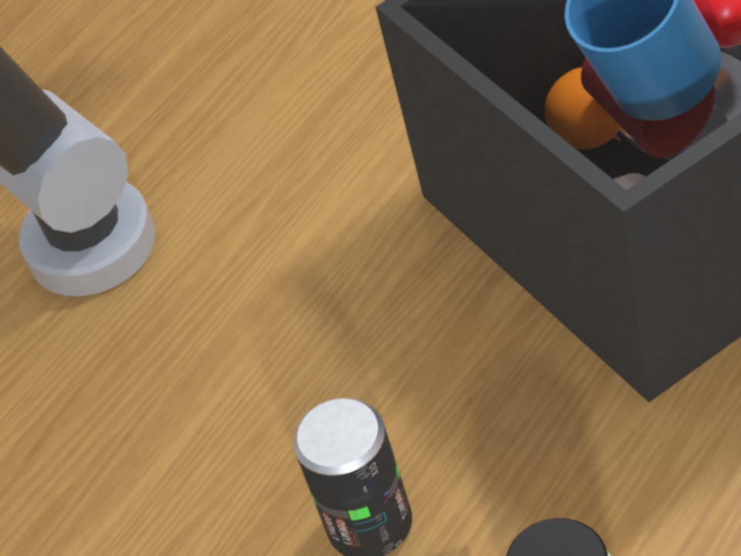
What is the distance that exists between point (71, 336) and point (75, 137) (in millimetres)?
181

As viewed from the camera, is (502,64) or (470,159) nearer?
(470,159)

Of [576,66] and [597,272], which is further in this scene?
[576,66]

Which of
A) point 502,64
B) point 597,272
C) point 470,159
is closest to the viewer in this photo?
point 597,272

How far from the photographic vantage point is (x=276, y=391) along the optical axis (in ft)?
4.89

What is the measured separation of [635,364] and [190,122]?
534 millimetres

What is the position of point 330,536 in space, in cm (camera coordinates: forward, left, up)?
(136.3, 2.9, -19.1)

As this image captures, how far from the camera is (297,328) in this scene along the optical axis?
153.0 cm

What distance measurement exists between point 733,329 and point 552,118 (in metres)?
0.23

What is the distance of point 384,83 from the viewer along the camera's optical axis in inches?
66.94

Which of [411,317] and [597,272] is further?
[411,317]

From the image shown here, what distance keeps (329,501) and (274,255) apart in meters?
0.33

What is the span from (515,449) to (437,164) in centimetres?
25.6

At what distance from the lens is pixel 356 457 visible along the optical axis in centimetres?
128.3

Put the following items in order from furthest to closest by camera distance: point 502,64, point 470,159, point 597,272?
point 502,64
point 470,159
point 597,272

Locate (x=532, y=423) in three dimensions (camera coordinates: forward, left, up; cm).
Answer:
(142.3, -12.5, -11.2)

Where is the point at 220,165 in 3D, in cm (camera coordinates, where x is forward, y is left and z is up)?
(167.2, 13.6, 10.2)

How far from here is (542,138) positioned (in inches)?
51.54

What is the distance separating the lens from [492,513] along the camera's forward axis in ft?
4.52

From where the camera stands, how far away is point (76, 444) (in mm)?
1496

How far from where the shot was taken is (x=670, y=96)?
53.66 inches

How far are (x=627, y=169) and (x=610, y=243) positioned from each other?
282mm

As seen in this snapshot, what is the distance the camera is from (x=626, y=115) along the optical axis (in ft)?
4.68
